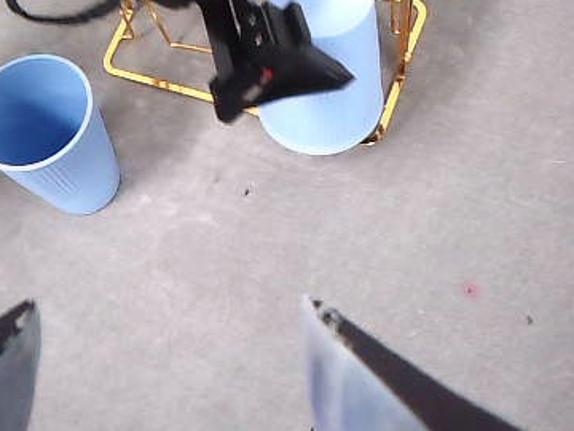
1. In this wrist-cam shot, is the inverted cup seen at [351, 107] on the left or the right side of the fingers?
right
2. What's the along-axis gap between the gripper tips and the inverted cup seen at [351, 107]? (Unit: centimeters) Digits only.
31.1
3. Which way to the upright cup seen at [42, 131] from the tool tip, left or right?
left
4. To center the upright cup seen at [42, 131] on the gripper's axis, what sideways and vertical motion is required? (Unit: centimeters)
left 10.2, then down 8.4
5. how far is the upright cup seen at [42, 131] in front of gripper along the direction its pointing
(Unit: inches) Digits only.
15.5
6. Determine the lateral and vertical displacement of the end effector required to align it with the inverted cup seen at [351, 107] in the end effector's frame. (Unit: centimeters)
right 10.0, then down 4.3
